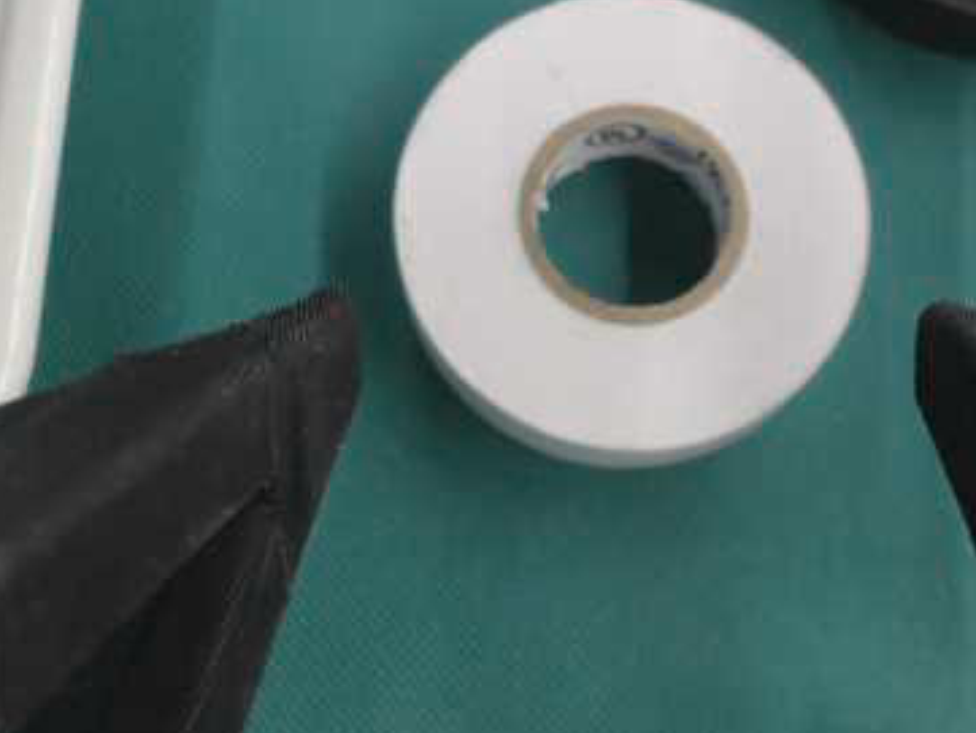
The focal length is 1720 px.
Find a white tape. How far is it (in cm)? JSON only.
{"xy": [782, 236], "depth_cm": 27.0}
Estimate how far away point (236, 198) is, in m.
0.283
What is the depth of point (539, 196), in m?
0.272
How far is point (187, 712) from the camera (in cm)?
12.9
